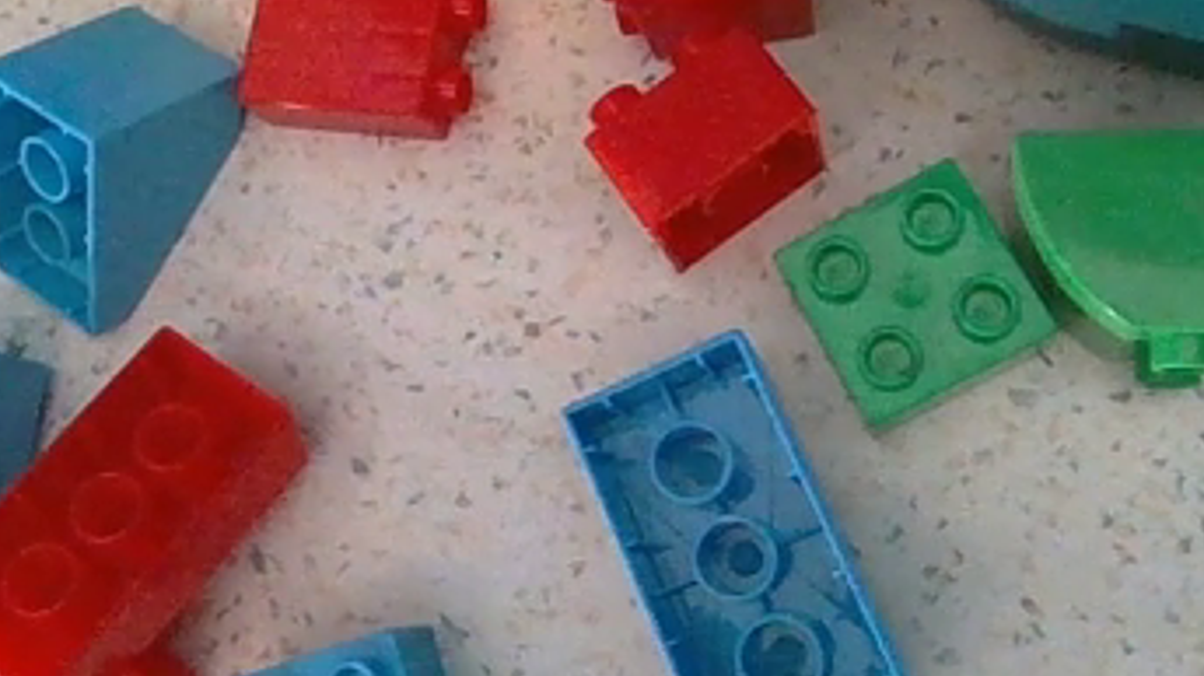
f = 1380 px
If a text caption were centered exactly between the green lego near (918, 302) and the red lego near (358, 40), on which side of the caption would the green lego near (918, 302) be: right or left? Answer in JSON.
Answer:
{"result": "right"}
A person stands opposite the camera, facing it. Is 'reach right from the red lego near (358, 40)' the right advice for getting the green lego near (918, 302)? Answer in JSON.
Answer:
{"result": "no"}
